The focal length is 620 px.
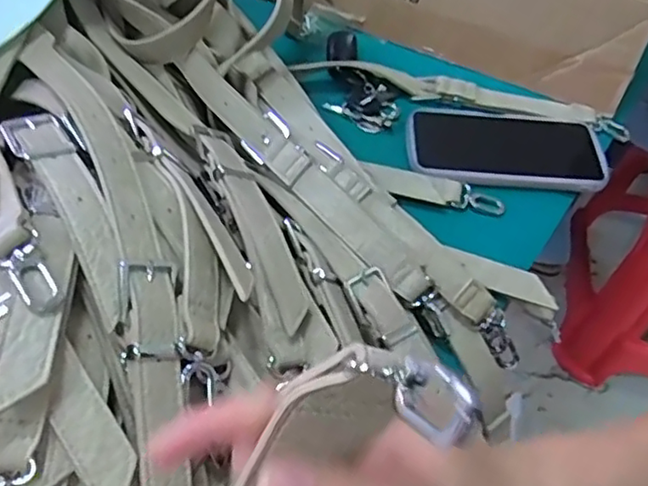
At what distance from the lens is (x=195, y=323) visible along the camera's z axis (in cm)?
31.6

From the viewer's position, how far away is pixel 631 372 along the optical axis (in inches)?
46.43

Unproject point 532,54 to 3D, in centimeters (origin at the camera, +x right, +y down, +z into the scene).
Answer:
(20.4, -18.3, 59.8)

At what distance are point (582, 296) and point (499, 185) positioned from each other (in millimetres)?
823

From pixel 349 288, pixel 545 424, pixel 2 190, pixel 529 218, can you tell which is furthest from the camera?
pixel 545 424

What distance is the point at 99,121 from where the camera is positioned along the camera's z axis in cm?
36.8

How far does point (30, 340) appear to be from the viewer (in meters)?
0.278

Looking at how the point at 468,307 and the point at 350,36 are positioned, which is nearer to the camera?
the point at 468,307

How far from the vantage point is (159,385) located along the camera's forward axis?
298 millimetres

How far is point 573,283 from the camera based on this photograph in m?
1.268

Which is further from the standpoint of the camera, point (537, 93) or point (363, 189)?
point (537, 93)

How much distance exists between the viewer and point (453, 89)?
0.588m

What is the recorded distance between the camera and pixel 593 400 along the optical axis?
121.7cm

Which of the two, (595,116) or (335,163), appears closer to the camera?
(335,163)

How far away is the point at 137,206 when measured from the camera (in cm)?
33.6

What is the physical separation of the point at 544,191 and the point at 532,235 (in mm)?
39

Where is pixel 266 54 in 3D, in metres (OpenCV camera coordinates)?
(-0.049, -0.161, 0.529)

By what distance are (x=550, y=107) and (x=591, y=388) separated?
2.704 ft

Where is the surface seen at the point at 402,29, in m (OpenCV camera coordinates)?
(0.083, -0.227, 0.653)

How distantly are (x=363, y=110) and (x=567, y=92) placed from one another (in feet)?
0.685

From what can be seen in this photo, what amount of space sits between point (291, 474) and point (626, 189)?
1.364 metres

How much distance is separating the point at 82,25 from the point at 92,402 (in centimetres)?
35.4

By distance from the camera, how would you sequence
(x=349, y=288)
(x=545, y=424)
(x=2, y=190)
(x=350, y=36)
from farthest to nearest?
1. (x=545, y=424)
2. (x=350, y=36)
3. (x=349, y=288)
4. (x=2, y=190)
